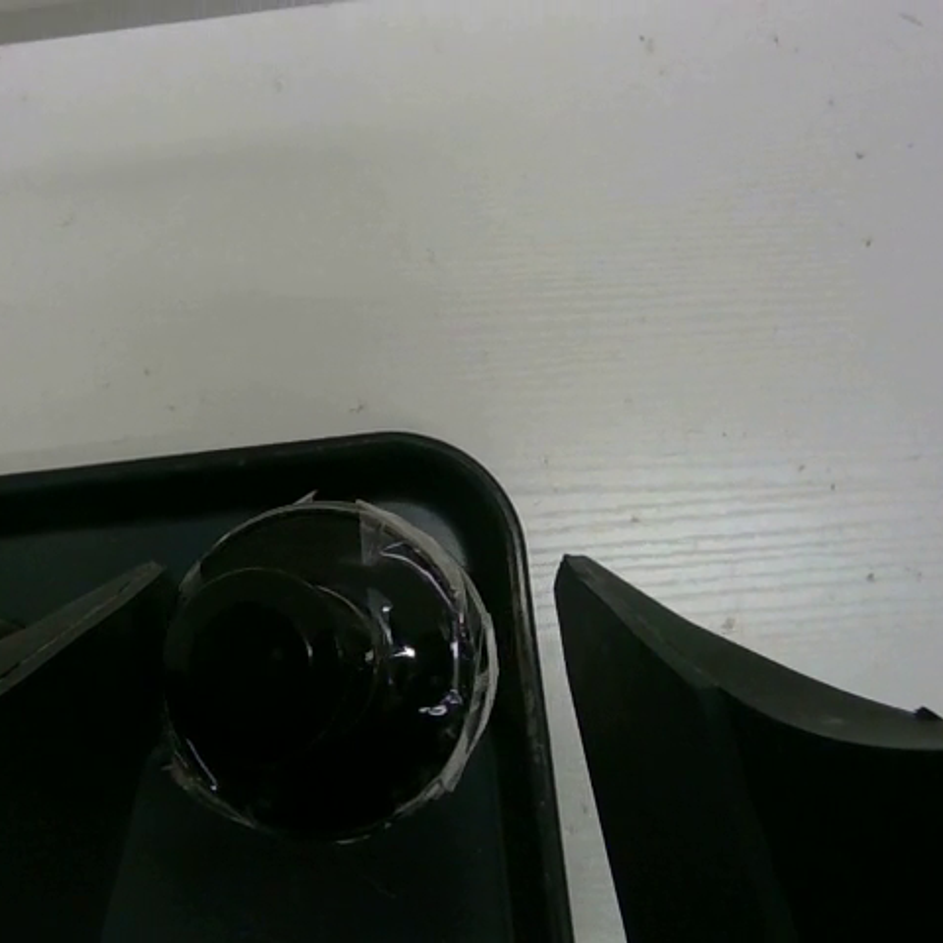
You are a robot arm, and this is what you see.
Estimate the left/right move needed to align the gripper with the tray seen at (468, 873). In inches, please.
right 1.1 inches
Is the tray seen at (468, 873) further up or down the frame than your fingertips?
down
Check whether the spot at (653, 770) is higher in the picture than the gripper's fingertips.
no
